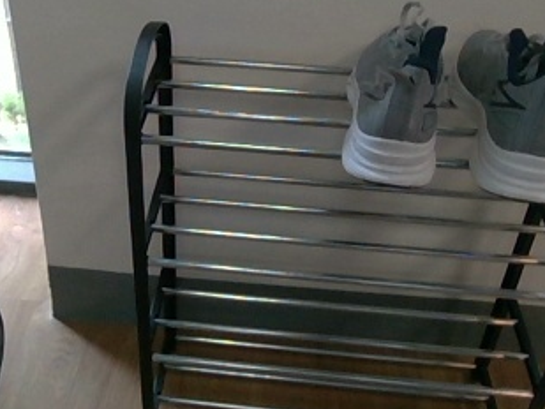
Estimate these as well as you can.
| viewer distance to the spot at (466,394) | 38.9 inches |
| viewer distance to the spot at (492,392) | 38.4 inches |
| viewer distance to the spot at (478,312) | 42.3 inches |
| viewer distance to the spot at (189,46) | 31.8 inches |
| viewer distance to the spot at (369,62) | 26.6 inches |
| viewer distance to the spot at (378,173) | 26.1 inches |
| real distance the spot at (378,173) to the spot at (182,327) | 18.2 inches |
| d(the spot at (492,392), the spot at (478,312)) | 5.3 inches |
